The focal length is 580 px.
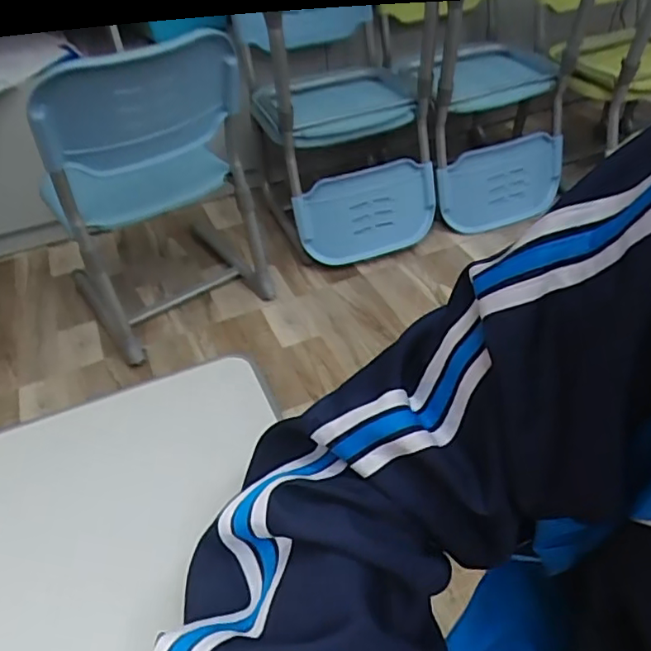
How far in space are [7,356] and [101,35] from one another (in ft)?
2.755

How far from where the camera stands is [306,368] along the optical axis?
1.360m

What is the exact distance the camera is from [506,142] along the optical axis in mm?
1553

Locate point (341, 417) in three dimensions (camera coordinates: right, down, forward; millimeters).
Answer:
(9, 49, 307)

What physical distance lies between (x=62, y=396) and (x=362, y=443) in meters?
1.221

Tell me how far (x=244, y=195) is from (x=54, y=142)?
18.86 inches

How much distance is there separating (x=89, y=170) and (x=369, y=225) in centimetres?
73.5

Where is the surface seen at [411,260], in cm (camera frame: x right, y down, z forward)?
(24.4, -18.5, 164.1)

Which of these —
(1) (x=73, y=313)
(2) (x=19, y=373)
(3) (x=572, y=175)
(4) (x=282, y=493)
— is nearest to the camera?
(4) (x=282, y=493)

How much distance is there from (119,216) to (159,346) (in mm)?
331

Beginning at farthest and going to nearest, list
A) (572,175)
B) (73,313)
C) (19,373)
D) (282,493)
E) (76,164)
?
(572,175) → (73,313) → (19,373) → (76,164) → (282,493)

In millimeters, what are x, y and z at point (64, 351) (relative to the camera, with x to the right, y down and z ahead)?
(-635, 63, 1402)

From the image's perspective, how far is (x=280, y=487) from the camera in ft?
0.957

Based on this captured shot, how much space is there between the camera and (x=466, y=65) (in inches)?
56.22

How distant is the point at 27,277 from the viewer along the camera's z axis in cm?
161.5

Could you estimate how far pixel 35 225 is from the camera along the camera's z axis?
1.711m

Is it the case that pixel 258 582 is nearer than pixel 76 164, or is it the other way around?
pixel 258 582

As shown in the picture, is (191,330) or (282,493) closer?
(282,493)

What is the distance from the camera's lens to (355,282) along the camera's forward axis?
5.199ft

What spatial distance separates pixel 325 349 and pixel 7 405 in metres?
0.747

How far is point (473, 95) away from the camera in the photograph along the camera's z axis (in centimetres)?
153.1

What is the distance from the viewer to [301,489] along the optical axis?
29.2 cm

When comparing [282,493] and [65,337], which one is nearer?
[282,493]
